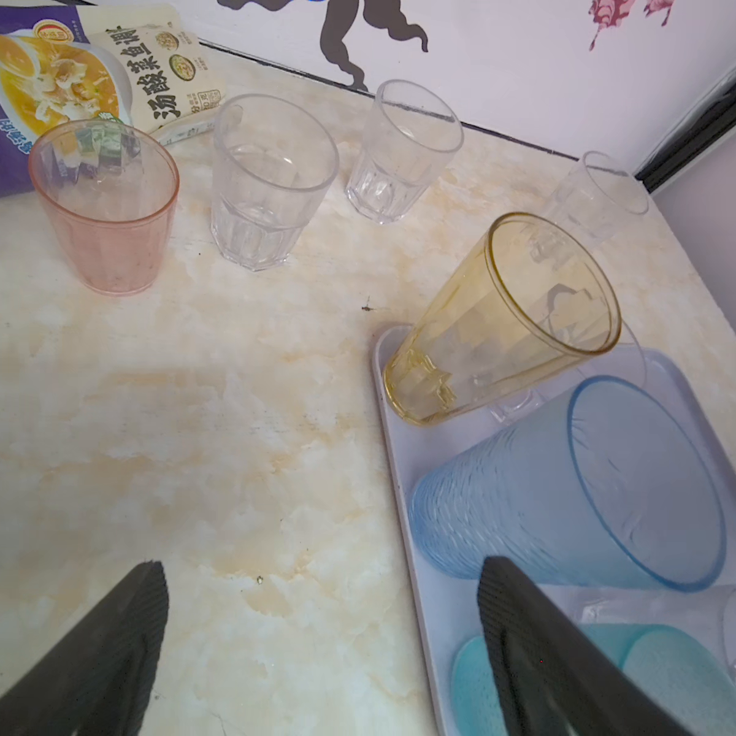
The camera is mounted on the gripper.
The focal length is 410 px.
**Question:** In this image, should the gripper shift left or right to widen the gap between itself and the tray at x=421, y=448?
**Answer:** left

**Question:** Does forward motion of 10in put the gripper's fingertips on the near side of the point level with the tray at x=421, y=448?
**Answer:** no

